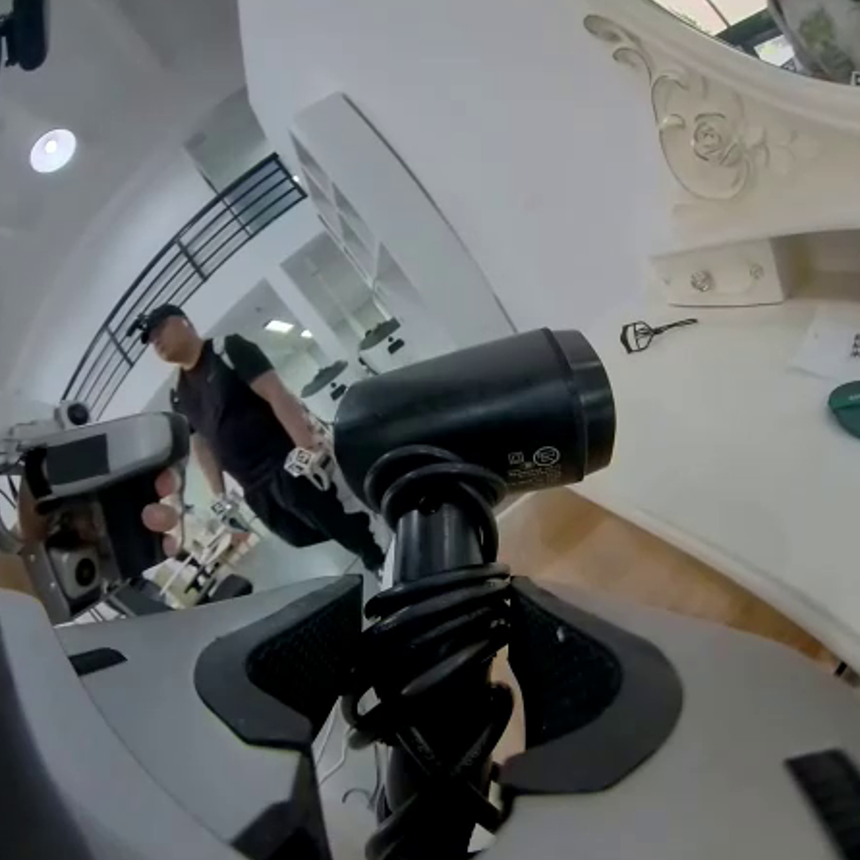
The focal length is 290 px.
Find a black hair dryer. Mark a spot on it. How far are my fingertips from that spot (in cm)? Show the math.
Where the fingertips would meet: at (410, 572), depth ≈ 10.7 cm
Black hair dryer: at (478, 422), depth ≈ 11.3 cm
Ahead = object depth - fingertip depth = 11.3 - 10.7 = 0.6 cm
Right of the fingertips ≈ 2.6 cm
Down from the fingertips ≈ -5.8 cm
Straight-line distance = √(ahead² + right² + down²) = √(0.6² + 2.6² + (-5.8)²) = 6.4 cm
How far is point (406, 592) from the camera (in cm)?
9.2
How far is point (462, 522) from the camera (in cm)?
10.7
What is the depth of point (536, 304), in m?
0.88
